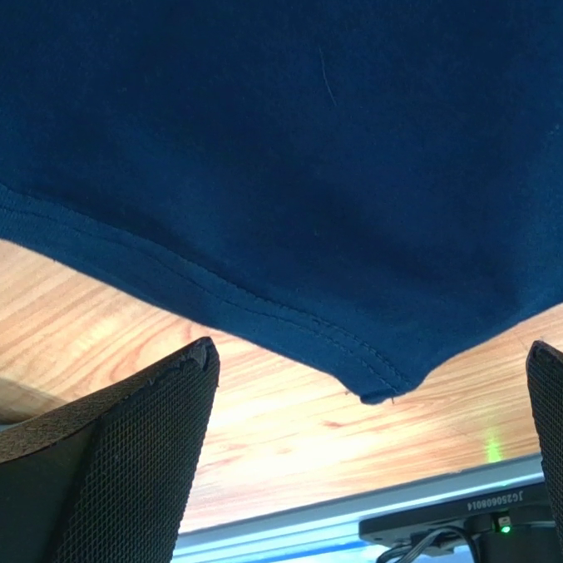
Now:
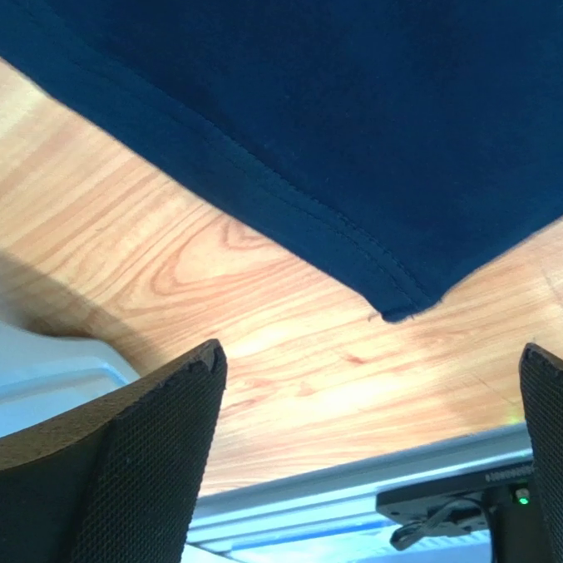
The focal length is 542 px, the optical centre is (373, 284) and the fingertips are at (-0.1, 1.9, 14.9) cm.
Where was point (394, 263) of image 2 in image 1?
[371, 354]
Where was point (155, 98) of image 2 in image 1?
[96, 225]
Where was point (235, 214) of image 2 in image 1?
[198, 320]
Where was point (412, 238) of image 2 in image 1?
[389, 329]
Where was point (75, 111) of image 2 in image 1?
[4, 236]
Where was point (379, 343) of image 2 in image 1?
[357, 411]
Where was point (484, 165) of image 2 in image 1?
[465, 269]
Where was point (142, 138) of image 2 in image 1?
[85, 260]
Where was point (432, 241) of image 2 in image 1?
[411, 334]
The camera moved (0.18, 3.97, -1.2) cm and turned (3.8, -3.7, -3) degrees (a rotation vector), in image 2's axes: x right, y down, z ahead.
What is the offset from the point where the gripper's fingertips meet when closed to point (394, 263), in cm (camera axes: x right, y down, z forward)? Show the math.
Match in image 1: (371, 354)
Lens distortion: small
Corrected for the turn = (371, 354) rotated by (-3.8, 3.7, 3) degrees = (402, 392)
Disparity in y = 392 − 263 = 129 px
Pixels from centre = 392 − 284 = 108 px
Depth = (focal length × move down − pixels from centre × move ahead) ÷ disparity = (542 × 3.97 − 108 × (-1.2)) ÷ 129 = (2151.74 − (-129.6)) ÷ 129 = 2281.34 ÷ 129 = 17.7 cm
Right of the camera = (x − centre x) × depth ÷ focal length = (394 − 373) × 17.7 ÷ 542 = 0.7 cm
Down from the camera = (y − centre y) × depth ÷ focal length = (263 − 284) × 17.7 ÷ 542 = -0.7 cm
From the fingertips = (right, down, depth) − fingertips = (0.7, -0.7, 17.7) − (-0.1, 1.9, 14.9) = (0.8, -2.6, 2.8) cm
Between the fingers? no
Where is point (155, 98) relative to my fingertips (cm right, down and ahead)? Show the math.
Match in image 1: (96, 225)
Lens distortion: small
Corrected for the turn = (96, 225) rotated by (-3.8, 3.7, 3) degrees = (143, 249)
Disparity in y = 249 − 98 = 151 px
Pixels from centre = 249 − 284 = -35 px
Depth = (focal length × move down − pixels from centre × move ahead) ÷ disparity = (542 × 3.97 − (-35) × (-1.2)) ÷ 151 = (2151.74 − 42) ÷ 151 = 2109.74 ÷ 151 = 14.0 cm
Right of the camera = (x − centre x) × depth ÷ focal length = (155 − 373) × 14.0 ÷ 542 = -5.6 cm
Down from the camera = (y − centre y) × depth ÷ focal length = (98 − 284) × 14.0 ÷ 542 = -4.8 cm
From the fingertips = (right, down, depth) − fingertips = (-5.6, -4.8, 14.0) − (-0.1, 1.9, 14.9) = (-5.5, -6.7, -0.9) cm
Between the fingers? no
